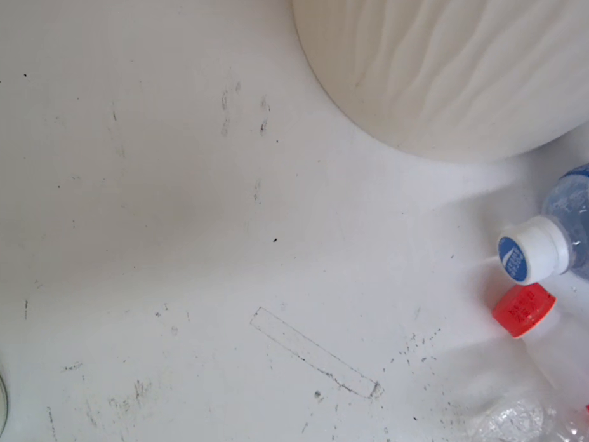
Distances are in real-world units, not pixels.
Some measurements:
The spot at (542,102) and the spot at (204,187) sit about 0.183 meters from each other.
The z-distance from the camera to the spot at (247,92) is 0.283 meters.
The distance from the camera to the spot at (171,265) is 0.260 meters.
The spot at (434,438) sits 0.241 meters from the camera.
As the crow flies, the spot at (247,92) to the spot at (234,122) is 0.021 meters.
